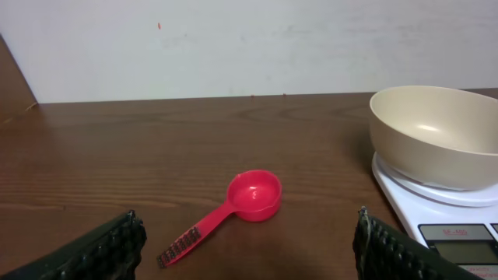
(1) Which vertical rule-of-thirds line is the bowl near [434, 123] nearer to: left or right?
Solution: Right.
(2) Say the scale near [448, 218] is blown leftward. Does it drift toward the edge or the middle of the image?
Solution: The middle.
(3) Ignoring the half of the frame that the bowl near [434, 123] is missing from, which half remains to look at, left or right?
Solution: Right.
